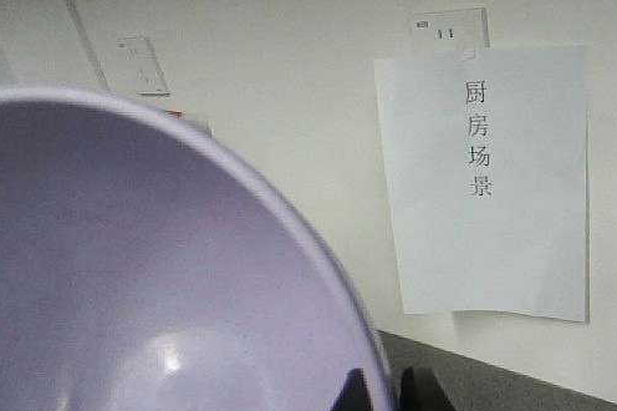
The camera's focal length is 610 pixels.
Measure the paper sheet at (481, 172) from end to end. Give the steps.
Actual size ≈ 29.9 cm
Endpoints: (481, 49), (481, 309)
Size in pixels = 309 − 49 = 260 px
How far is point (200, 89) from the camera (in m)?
0.910
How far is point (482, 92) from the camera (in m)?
0.616
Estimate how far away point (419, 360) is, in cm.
85.6
